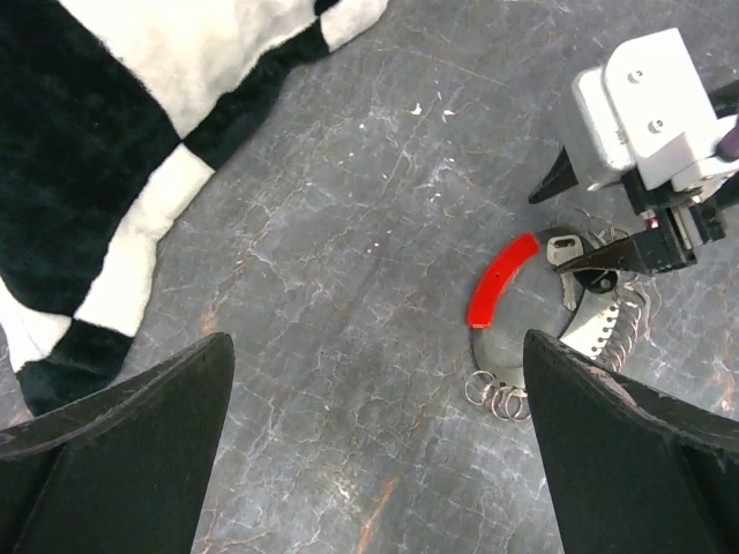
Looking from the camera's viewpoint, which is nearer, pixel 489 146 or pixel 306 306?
pixel 306 306

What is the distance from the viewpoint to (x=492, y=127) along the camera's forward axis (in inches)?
15.40

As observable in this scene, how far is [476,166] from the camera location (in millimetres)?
383

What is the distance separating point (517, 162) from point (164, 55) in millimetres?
254

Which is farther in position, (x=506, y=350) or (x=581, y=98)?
(x=506, y=350)

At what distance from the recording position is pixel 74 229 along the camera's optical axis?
301 mm

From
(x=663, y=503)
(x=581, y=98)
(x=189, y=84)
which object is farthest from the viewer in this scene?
(x=189, y=84)

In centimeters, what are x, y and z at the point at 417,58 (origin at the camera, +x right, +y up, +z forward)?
(4.0, 18.1, 41.2)

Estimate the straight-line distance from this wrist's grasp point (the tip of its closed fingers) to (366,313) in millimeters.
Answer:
207

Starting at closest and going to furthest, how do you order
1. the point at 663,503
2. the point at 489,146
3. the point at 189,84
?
the point at 663,503 < the point at 189,84 < the point at 489,146

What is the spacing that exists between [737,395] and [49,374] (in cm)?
46.2

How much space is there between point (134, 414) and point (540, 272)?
0.32 m

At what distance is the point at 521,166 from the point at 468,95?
0.245 ft

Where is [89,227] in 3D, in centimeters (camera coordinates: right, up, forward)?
(-17.2, 3.0, 30.9)

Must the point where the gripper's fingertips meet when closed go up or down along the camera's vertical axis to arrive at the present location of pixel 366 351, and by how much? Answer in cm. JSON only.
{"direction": "down", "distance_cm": 3.3}

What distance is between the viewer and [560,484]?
0.12 meters

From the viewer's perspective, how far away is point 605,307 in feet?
1.14

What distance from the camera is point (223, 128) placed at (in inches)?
14.20

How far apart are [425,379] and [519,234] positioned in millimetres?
127

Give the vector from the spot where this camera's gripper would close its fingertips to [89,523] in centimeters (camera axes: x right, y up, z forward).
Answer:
(-4.5, -1.9, -7.2)

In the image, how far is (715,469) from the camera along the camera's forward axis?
0.06 metres

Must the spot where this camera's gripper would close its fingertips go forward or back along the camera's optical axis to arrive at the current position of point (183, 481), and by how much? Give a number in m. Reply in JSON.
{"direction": "back", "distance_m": 0.036}

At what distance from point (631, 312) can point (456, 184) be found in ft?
0.51

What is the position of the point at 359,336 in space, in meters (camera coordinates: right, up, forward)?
(-0.007, -0.042, 0.352)

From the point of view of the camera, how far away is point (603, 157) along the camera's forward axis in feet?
0.57

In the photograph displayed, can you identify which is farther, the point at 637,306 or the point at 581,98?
the point at 637,306

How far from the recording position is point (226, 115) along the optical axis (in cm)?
35.9
